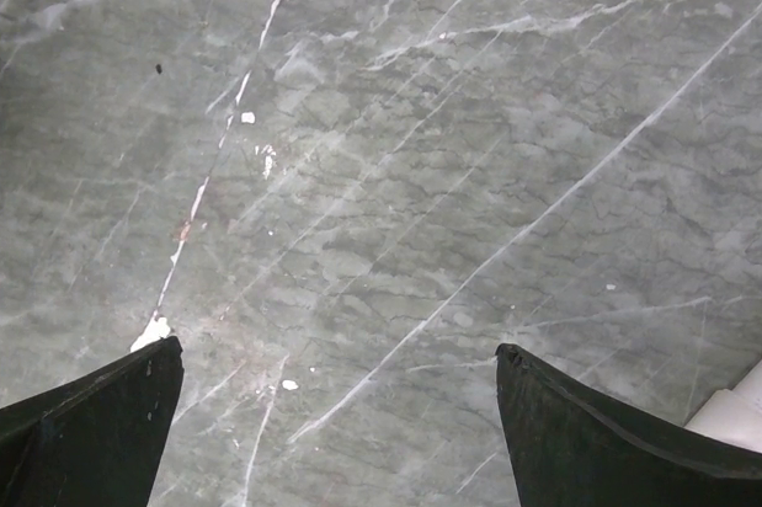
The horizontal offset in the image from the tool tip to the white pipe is 180 mm to the right.
